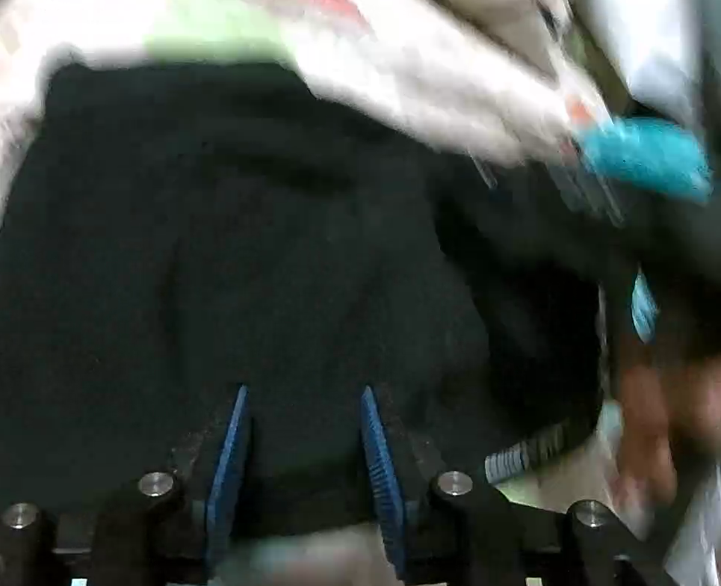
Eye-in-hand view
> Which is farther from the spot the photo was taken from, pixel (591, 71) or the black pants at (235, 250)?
pixel (591, 71)
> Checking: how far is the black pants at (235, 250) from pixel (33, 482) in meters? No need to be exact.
0.10m
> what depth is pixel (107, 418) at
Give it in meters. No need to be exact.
0.12m
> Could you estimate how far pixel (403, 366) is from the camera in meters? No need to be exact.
0.14m
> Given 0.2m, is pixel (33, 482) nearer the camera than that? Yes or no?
yes
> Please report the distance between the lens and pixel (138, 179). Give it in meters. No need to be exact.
0.15m
